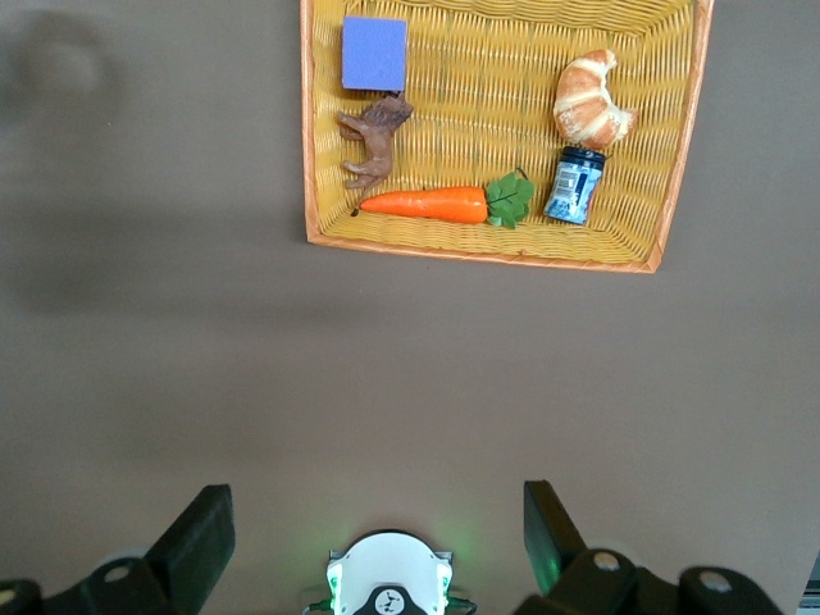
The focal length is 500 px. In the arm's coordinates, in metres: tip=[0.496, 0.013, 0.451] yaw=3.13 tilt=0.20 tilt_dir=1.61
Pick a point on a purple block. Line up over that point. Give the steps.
Purple block: at (374, 44)
Spot straight below the gripper: (394, 254)
Error right in the image ≈ -0.015 m
Error up in the image ≈ 0.203 m
Image right, in the arm's axes = (cos(yaw), sin(yaw)) = (cos(3.13), sin(3.13)) = (-1.000, 0.012)
Image up, in the arm's axes = (-sin(yaw), cos(yaw)) = (-0.012, -1.000)
Move = error right × image right + error up × image up = -0.015 × (-1.000, 0.012) + 0.203 × (-0.012, -1.000) = (0.013, -0.203) m
New position = tip + move = (0.496, 0.013) + (0.013, -0.203) = (0.509, -0.190) m
Distance to move = √(0.013² + (-0.203)²) = 0.203 m
Lined up already (within 0.02 m)? 0.203 ≥ 0.02, so no
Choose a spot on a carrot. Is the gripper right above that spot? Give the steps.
Carrot: at (459, 204)
Spot straight below the gripper: (394, 254)
Error right in the image ≈ 0.071 m
Error up in the image ≈ 0.049 m
Image right, in the arm's axes = (cos(yaw), sin(yaw)) = (cos(3.13), sin(3.13)) = (-1.000, 0.012)
Image up, in the arm's axes = (-sin(yaw), cos(yaw)) = (-0.012, -1.000)
Move = error right × image right + error up × image up = 0.071 × (-1.000, 0.012) + 0.049 × (-0.012, -1.000) = (-0.072, -0.048) m
New position = tip + move = (0.496, 0.013) + (-0.072, -0.048) = (0.424, -0.035) m
Distance to move = √((-0.072)² + (-0.048)²) = 0.087 m
Lined up (within 0.02 m)? 0.087 ≥ 0.02, so no
